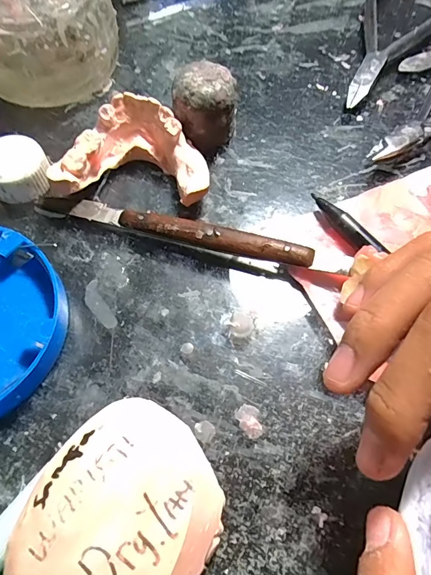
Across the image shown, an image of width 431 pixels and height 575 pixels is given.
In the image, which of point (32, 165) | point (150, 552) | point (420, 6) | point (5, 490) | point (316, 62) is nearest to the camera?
point (150, 552)

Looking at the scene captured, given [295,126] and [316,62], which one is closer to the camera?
[295,126]

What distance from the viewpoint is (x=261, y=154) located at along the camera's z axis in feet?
0.670

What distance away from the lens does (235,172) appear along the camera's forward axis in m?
0.199

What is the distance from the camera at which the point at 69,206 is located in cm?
18.3

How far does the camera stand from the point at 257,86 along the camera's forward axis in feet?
0.739

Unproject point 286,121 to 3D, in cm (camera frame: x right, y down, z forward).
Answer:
(3.8, -8.8, 21.3)

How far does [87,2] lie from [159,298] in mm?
145

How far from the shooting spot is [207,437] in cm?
14.3

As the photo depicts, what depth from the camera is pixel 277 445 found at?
0.146m

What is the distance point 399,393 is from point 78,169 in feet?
0.494

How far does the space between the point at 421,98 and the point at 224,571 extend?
0.797ft

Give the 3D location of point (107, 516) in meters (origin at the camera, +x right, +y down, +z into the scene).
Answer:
(-0.029, 0.061, 0.107)

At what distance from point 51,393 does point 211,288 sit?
0.241 ft

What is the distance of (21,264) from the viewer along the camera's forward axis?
0.560 ft

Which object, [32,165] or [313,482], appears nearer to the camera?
[313,482]

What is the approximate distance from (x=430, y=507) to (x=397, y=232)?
11.3 cm

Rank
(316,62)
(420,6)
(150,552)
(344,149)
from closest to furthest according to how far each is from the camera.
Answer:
(150,552) < (344,149) < (316,62) < (420,6)

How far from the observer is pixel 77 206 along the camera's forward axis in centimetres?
18.2

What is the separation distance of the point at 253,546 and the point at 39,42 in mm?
222

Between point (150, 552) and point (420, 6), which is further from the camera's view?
point (420, 6)

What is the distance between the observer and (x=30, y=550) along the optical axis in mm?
109

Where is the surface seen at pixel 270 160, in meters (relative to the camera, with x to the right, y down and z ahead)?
(0.028, -0.064, 0.203)
